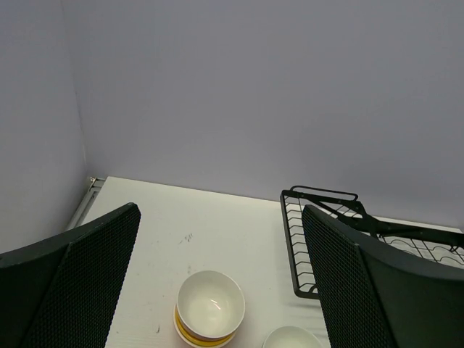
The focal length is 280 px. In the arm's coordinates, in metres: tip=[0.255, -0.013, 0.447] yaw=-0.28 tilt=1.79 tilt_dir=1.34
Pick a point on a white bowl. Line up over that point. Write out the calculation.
White bowl: at (210, 297)
Going straight down, the gripper lands: below the image
Gap right in the image ~ 0.042 m
Gap up in the image ~ 0.163 m
Image right, in the arm's axes = (cos(yaw), sin(yaw)) = (cos(-0.28), sin(-0.28)) = (0.961, -0.276)
Image up, in the arm's axes = (-sin(yaw), cos(yaw)) = (0.276, 0.961)
Move = gap right * image right + gap up * image up = 0.042 * (0.961, -0.276) + 0.163 * (0.276, 0.961) = (0.085, 0.145) m
Target = tip + move = (0.255, -0.013) + (0.085, 0.145) = (0.340, 0.132) m
Length of the move = sqrt(0.085**2 + 0.145**2) = 0.168 m
Already lined up (within 0.02 m)? 0.168 >= 0.02, so no
